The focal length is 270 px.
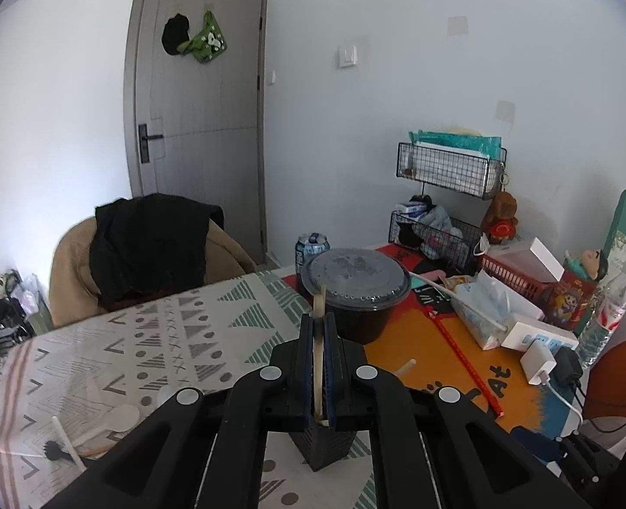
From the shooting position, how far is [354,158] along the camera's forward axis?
1.00 metres

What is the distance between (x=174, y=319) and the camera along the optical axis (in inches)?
16.63

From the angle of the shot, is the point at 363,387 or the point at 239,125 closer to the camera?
the point at 363,387

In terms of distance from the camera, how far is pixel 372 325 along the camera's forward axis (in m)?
0.38

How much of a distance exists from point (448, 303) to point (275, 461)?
0.44m

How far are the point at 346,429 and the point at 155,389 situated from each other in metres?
0.35

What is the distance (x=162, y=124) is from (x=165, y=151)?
6.57 inches

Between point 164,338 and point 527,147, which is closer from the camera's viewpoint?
point 164,338

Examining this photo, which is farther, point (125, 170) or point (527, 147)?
point (125, 170)

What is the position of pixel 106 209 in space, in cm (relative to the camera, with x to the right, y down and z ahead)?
(-48.2, -10.5, 48.0)

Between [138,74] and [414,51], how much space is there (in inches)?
55.41

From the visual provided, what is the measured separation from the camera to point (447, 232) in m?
0.59

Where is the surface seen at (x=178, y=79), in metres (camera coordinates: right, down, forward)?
(-0.780, -1.012, 1.162)

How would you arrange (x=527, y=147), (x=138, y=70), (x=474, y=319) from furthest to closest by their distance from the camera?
1. (x=138, y=70)
2. (x=527, y=147)
3. (x=474, y=319)

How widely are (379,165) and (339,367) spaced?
933 mm

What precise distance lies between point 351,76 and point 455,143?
597 millimetres

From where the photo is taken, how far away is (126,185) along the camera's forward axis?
1.26 meters

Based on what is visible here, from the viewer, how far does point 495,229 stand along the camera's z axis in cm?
51.6

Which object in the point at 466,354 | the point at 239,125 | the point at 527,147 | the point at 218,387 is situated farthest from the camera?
the point at 239,125

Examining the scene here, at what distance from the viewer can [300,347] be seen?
92 mm

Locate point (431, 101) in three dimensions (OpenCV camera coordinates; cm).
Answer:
(35.5, -45.9, 65.2)

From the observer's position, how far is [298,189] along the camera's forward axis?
1.42m

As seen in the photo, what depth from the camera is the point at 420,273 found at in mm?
597
